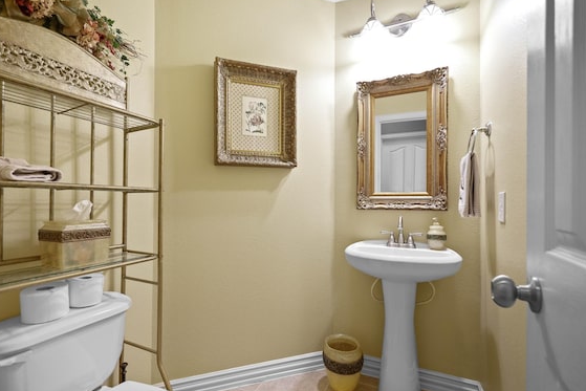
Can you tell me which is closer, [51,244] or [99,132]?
[51,244]

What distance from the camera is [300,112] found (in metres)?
1.85

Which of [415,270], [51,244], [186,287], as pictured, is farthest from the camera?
[186,287]

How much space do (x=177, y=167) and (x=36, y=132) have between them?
59 cm

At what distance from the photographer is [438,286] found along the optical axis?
1695 millimetres

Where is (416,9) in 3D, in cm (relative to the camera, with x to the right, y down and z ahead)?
(75, -113, 178)

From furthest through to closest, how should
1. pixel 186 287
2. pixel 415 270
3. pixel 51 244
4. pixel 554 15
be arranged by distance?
pixel 186 287, pixel 415 270, pixel 51 244, pixel 554 15

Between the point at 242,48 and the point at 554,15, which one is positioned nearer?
the point at 554,15

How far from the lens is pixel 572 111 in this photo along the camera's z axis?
0.43 metres

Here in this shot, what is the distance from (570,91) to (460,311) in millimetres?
1551

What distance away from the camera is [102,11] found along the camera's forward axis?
135cm

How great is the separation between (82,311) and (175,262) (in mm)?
535

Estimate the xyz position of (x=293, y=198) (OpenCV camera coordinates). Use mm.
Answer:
(-2, 21, 1832)

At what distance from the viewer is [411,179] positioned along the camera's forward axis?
176 cm

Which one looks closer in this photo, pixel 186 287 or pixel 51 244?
pixel 51 244

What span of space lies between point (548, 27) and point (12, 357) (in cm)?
156

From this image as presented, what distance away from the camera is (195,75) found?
161 centimetres

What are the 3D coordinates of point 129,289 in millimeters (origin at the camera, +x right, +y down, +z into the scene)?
(-832, 479, 1442)

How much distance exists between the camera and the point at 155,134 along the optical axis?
151 centimetres

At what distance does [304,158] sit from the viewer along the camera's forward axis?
1.87 metres

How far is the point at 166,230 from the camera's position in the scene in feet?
5.06

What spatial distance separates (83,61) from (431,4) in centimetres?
178

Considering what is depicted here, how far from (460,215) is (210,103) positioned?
150 cm
